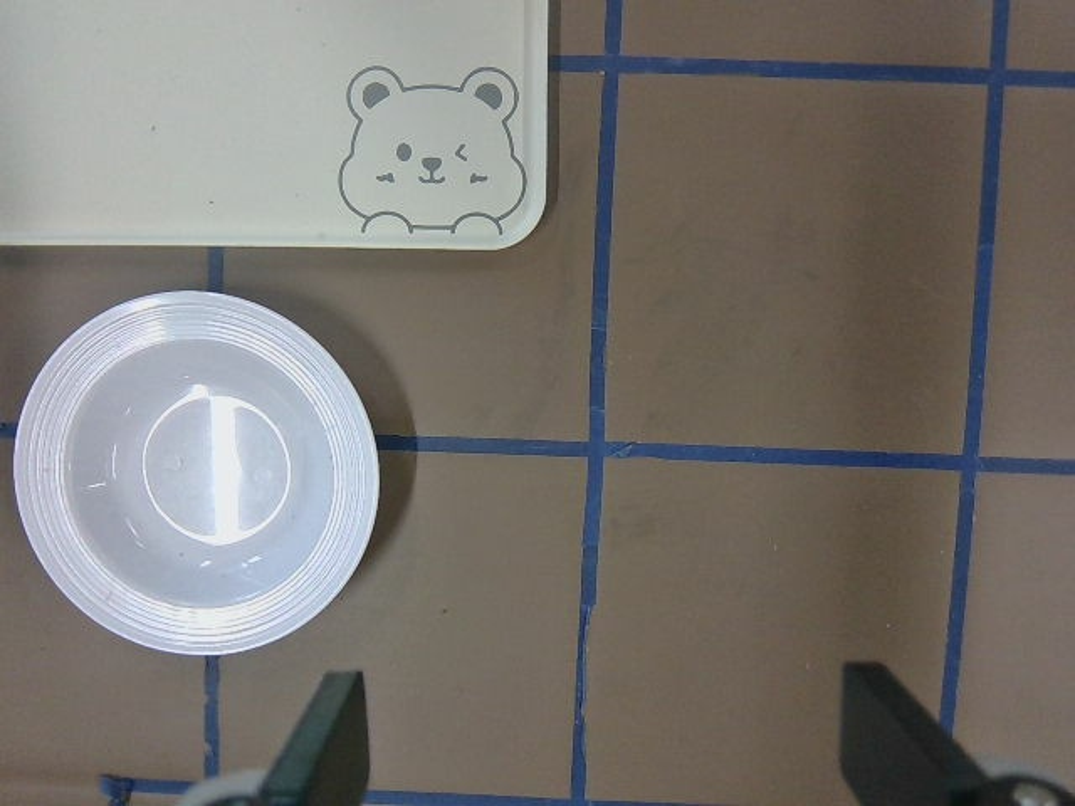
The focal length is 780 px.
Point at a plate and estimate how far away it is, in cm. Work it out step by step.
Position in the image: (194, 469)
Endpoints: (14, 474), (378, 474)
Apparent size = 378 - 14 = 364 px
Actual size ≈ 22.2 cm
Distance = focal length * actual size / apparent size = 780 * 22.2 / 364 = 47.6 cm
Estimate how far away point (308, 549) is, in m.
0.488
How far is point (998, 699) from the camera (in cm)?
50.8
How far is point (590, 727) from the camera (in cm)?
51.4
